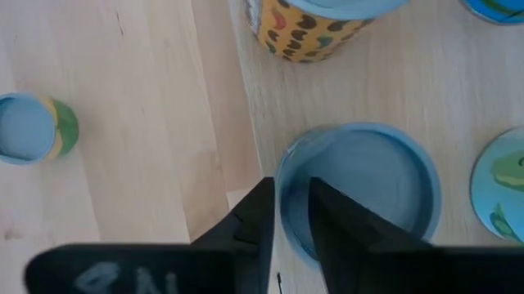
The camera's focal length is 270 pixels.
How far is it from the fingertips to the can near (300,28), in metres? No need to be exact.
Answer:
Around 0.06 metres, I'd say.
